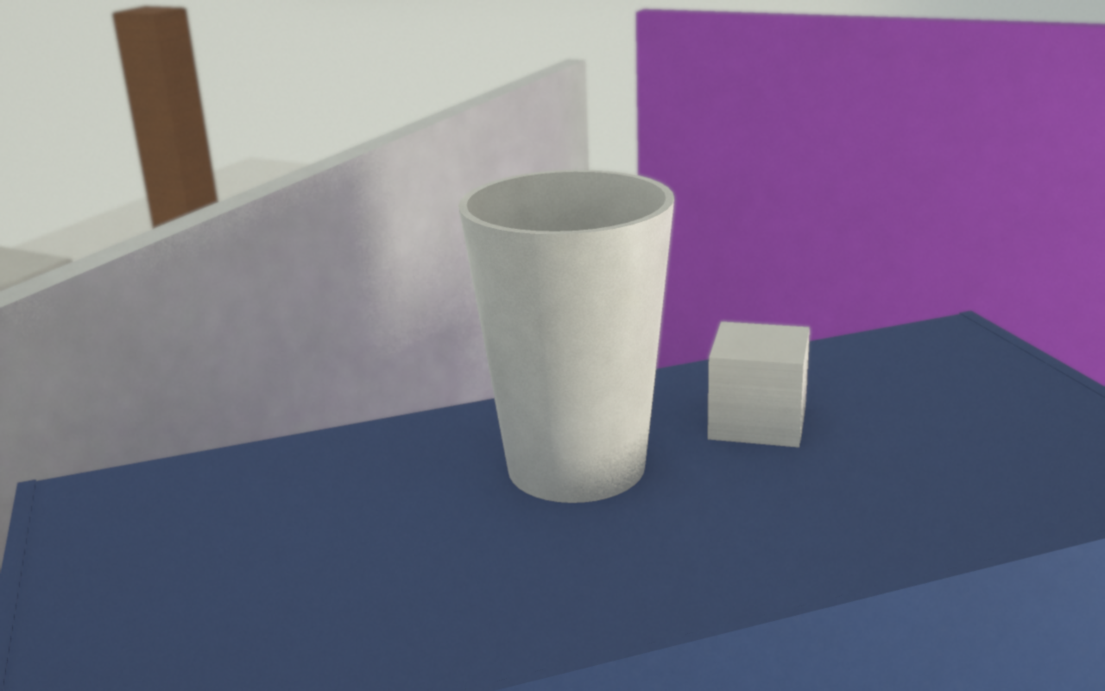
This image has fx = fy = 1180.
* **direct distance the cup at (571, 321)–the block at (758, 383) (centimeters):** 10
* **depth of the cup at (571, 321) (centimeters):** 41
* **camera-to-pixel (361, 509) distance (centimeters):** 45
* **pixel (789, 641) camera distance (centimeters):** 39
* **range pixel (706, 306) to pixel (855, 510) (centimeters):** 73
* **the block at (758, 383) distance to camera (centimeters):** 48
